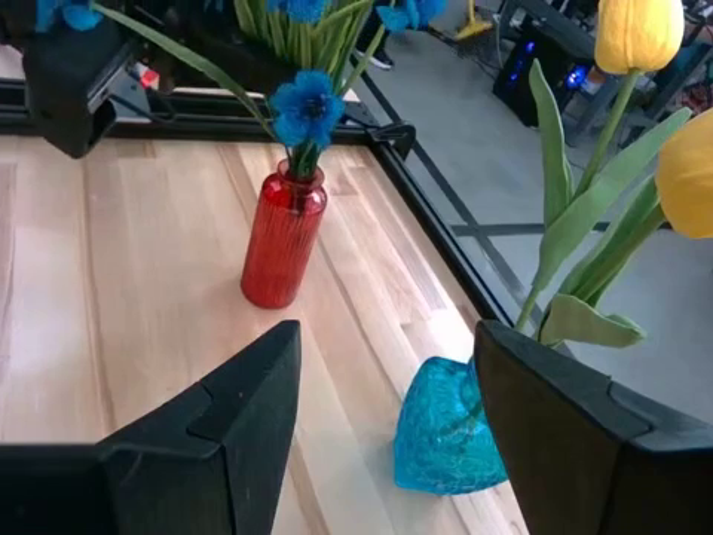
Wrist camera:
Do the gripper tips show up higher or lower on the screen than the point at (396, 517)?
Higher
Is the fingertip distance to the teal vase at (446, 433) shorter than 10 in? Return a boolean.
True
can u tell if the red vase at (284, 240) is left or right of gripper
left
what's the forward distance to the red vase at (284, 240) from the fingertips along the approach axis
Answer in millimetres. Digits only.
259
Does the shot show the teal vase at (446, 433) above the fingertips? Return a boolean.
False
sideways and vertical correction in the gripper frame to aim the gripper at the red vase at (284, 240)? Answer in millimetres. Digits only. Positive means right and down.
(-65, 59)
